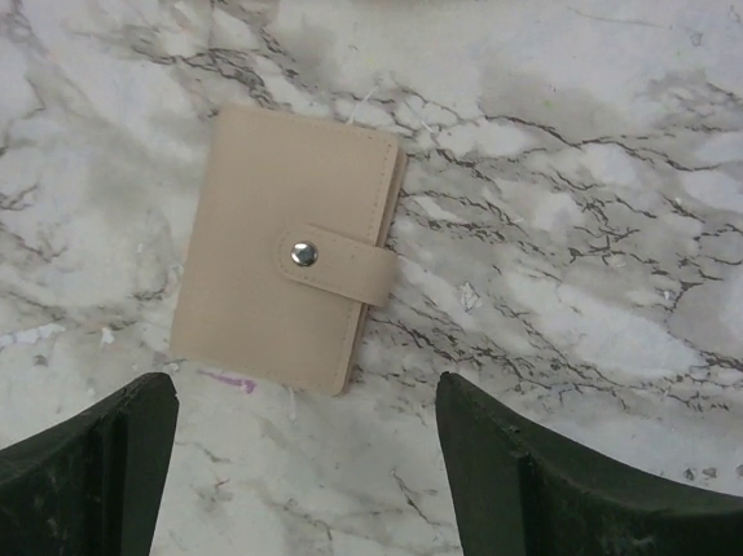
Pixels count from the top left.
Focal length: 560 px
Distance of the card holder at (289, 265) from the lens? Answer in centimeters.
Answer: 23.2
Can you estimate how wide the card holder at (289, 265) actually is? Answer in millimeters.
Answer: 86
